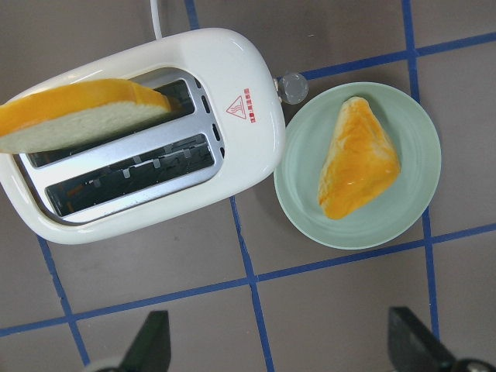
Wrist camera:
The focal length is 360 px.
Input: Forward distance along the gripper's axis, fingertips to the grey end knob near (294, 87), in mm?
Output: About 140 mm along the axis.
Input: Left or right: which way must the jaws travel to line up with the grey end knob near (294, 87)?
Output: Right, no doubt.
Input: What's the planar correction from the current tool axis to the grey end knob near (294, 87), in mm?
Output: The gripper should go 24 mm to the right and 121 mm up.
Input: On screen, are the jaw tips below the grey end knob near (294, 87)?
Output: Yes.
